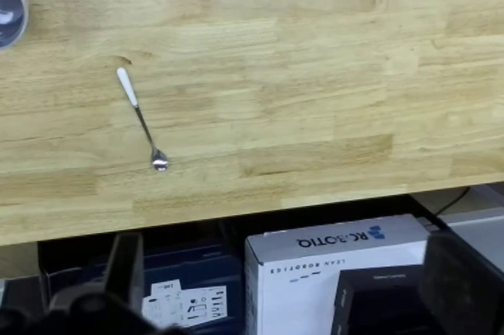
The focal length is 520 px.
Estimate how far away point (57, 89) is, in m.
0.75
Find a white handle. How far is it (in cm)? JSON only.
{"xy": [120, 71], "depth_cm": 75.3}
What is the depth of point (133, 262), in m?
0.14
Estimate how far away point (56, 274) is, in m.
1.22
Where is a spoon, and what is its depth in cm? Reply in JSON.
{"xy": [158, 158], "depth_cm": 81.6}
